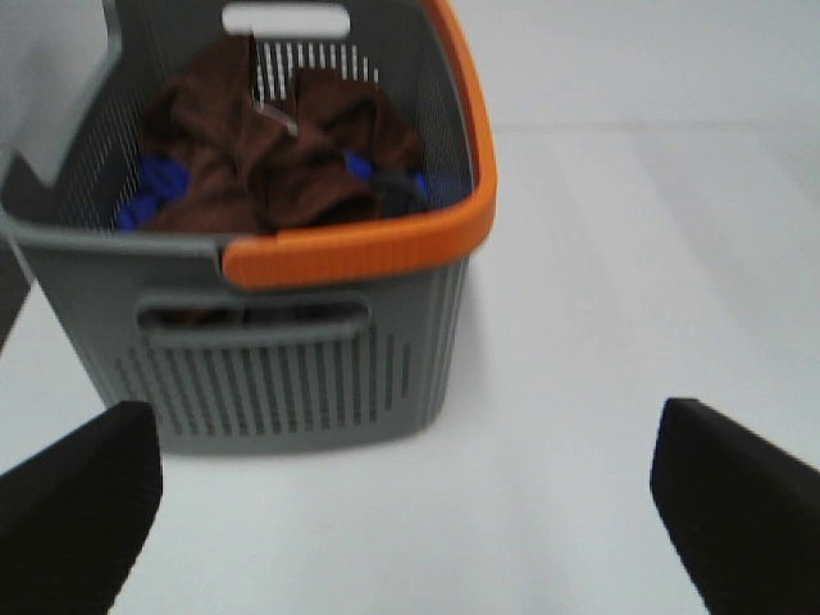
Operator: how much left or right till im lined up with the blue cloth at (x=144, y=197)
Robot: The arm's lateral step to align the jaws with the blue cloth at (x=144, y=197) is 198 millimeters to the left.
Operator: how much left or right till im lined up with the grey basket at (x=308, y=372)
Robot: The arm's lateral step to align the jaws with the grey basket at (x=308, y=372) is 55 millimeters to the left.
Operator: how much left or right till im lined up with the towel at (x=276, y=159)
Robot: The arm's lateral step to align the jaws with the towel at (x=276, y=159) is 87 millimeters to the left.
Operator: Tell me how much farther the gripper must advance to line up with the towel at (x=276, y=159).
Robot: In the gripper's forward direction, the gap from the tips to the towel at (x=276, y=159) measures 344 millimeters.
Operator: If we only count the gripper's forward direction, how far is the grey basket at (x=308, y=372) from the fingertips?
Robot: The gripper's remaining advance to be level with the grey basket at (x=308, y=372) is 226 millimeters.
